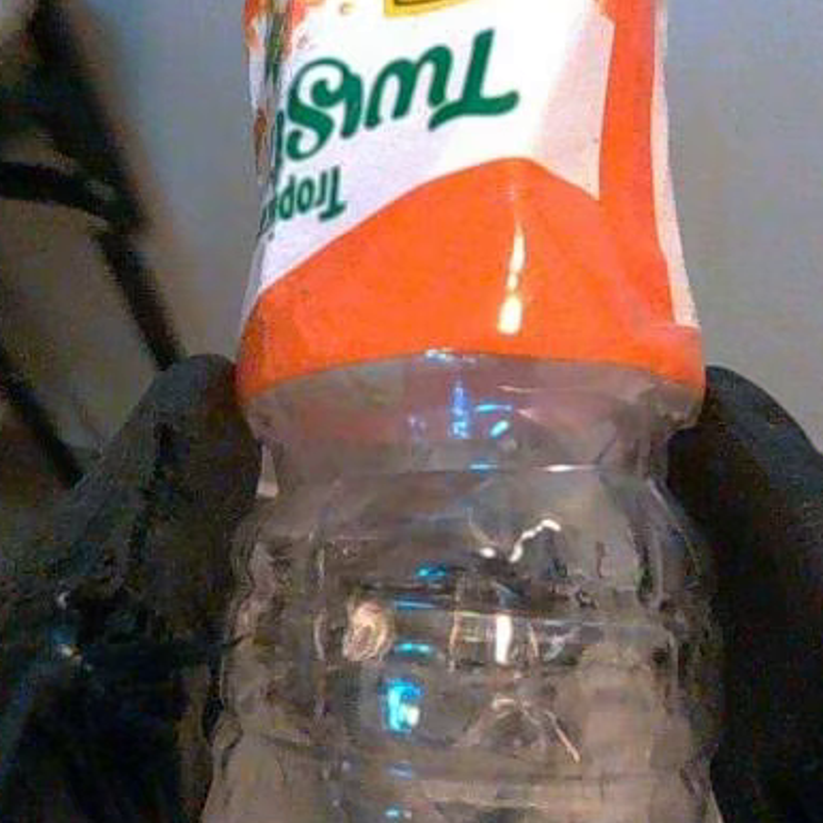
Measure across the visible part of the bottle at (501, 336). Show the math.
Actual size ≈ 4.3 cm
Endpoints: (241, 336), (698, 336)
Size in the image = 698 − 241 = 457 px
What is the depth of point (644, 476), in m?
0.077
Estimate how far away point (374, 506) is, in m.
0.073
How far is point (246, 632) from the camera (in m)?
0.075
